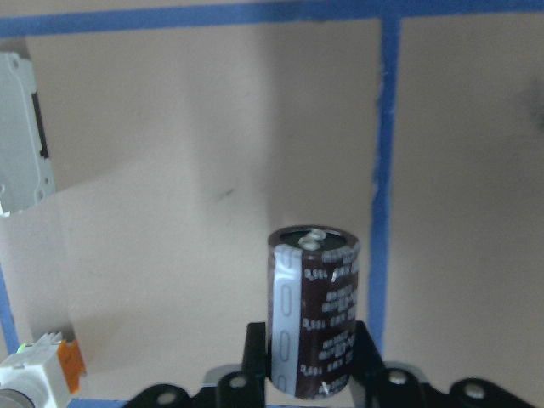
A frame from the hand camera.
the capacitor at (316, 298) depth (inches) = 4.8
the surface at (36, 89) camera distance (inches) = 8.3
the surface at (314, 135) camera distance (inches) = 8.1
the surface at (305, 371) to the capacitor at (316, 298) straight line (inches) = 1.0
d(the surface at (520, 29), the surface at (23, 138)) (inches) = 9.9
